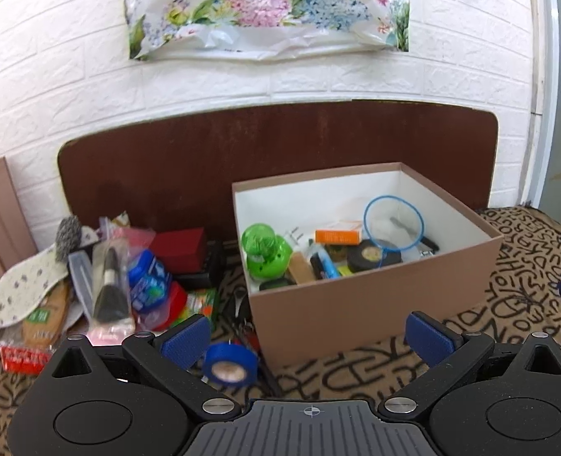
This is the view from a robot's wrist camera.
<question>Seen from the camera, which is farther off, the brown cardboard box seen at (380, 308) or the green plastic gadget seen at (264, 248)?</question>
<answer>the green plastic gadget</answer>
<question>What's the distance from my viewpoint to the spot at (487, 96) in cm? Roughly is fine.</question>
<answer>around 55 cm</answer>
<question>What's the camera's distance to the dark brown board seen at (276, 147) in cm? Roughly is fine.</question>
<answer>around 48 cm</answer>
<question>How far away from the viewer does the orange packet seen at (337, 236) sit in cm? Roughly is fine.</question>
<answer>around 44 cm</answer>
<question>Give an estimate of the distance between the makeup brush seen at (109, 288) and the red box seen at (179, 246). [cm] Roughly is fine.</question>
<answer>around 12 cm</answer>
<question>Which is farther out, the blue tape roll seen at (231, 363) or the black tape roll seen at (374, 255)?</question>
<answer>the black tape roll</answer>
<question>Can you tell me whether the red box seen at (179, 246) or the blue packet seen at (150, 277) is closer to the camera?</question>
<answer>the blue packet</answer>
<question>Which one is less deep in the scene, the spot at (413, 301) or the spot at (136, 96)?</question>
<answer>the spot at (413, 301)</answer>
